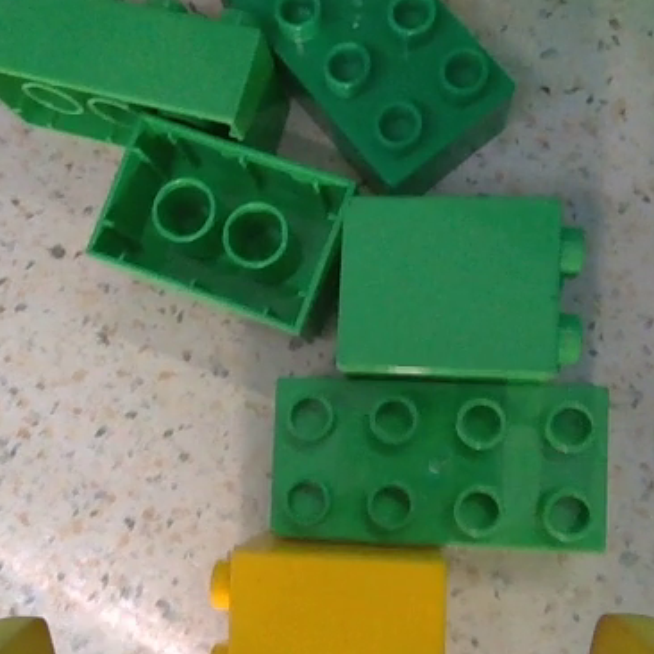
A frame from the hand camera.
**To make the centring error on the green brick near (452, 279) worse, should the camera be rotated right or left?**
left

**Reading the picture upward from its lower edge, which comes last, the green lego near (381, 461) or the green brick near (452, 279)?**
the green brick

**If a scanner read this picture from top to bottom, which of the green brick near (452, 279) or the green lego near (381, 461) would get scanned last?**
the green lego

